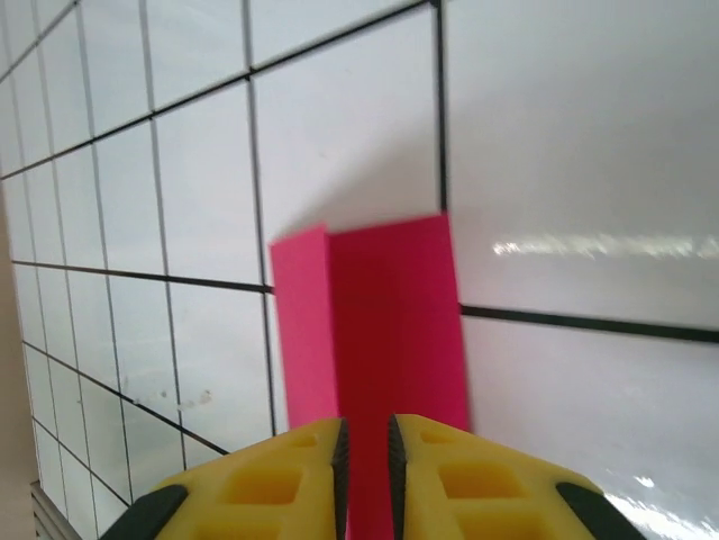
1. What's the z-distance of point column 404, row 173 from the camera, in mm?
roughly 155 mm
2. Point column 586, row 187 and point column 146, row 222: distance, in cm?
roughly 26 cm
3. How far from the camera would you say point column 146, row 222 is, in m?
roughly 0.29 m
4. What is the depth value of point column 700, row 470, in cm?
roughly 11 cm
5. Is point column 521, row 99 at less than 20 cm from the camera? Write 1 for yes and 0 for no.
1
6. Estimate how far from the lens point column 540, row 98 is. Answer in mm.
roughly 123 mm
